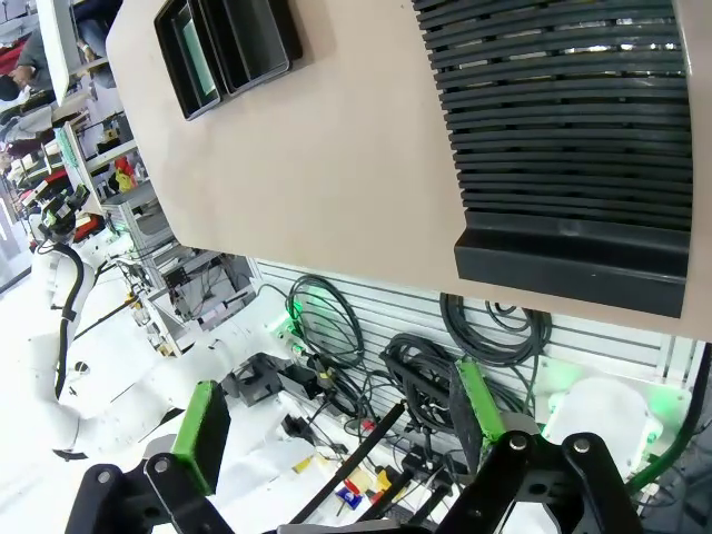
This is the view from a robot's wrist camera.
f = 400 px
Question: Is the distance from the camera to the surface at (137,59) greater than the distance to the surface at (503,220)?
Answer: Yes.

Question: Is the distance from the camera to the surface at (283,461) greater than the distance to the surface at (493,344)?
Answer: Yes.

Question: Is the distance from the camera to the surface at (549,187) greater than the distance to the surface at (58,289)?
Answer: No.

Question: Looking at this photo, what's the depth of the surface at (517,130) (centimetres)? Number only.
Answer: 24.6

